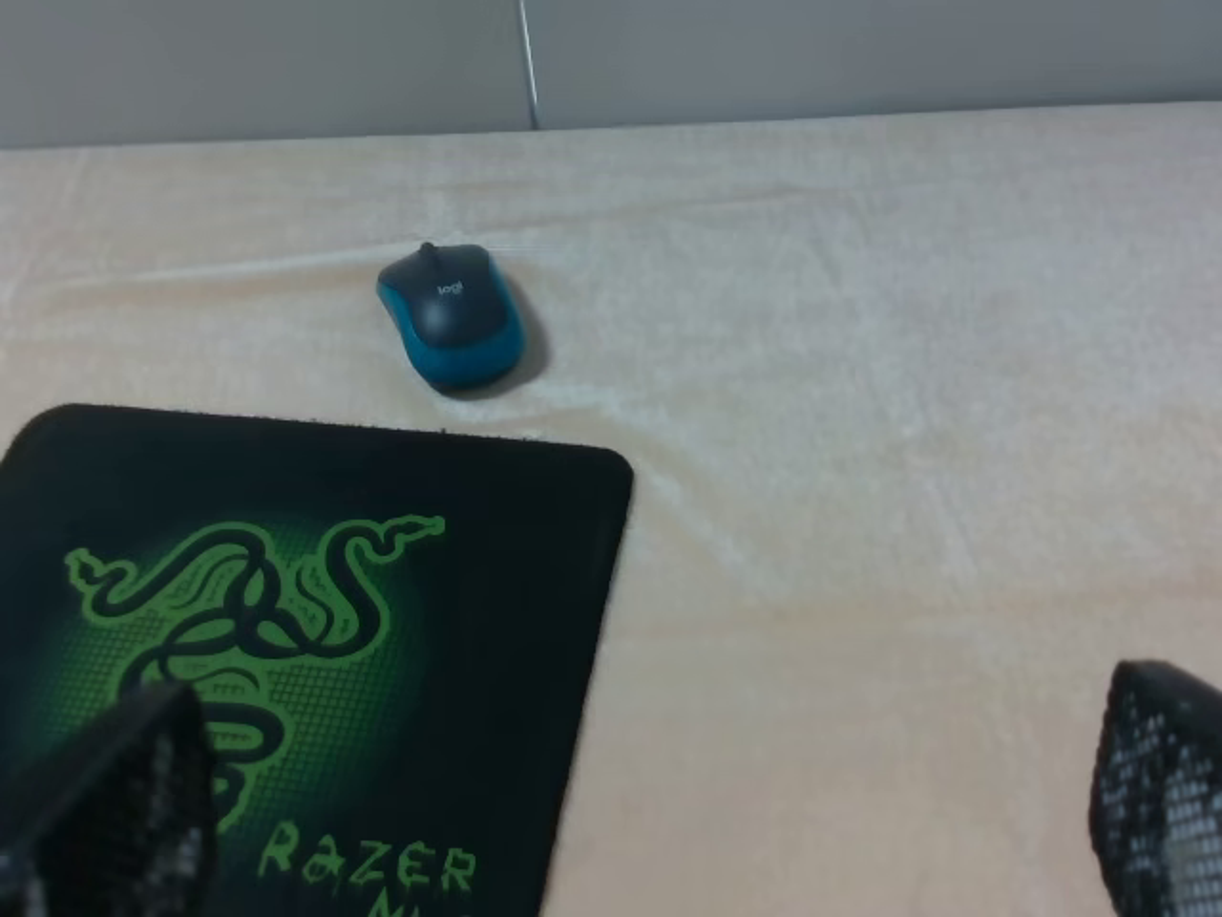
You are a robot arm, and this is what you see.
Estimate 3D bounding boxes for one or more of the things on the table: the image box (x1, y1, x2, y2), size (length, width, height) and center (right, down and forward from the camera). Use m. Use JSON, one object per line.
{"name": "blue black computer mouse", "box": [378, 243, 525, 390], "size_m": [0.067, 0.053, 0.039], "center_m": [-0.071, -0.062, 0.528]}

